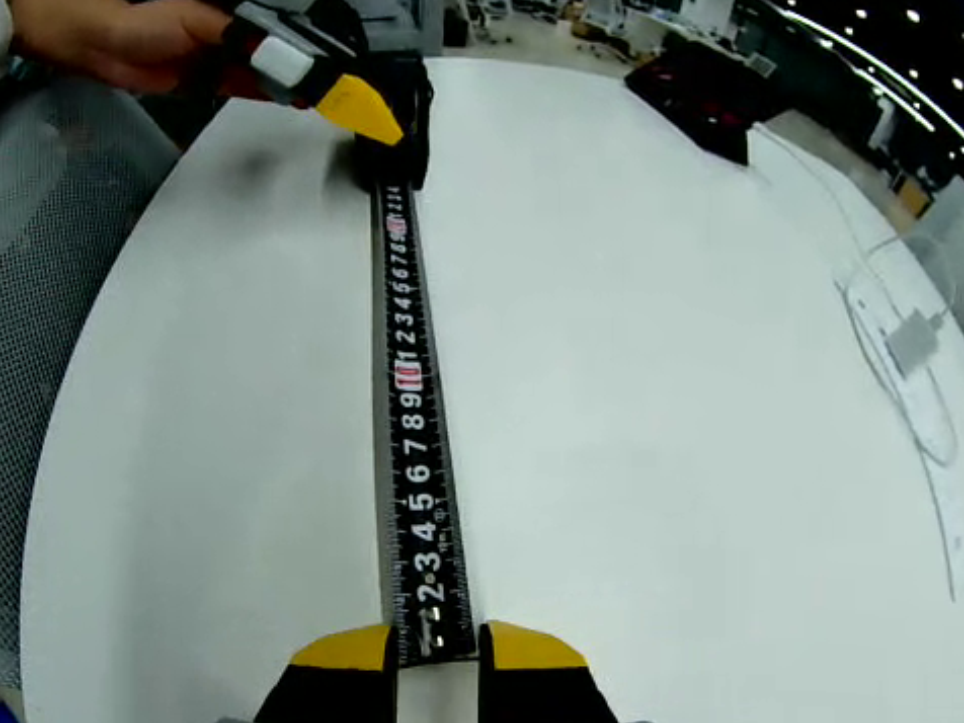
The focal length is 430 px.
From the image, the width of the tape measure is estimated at 2.4cm.
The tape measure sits 11.8cm from the camera.
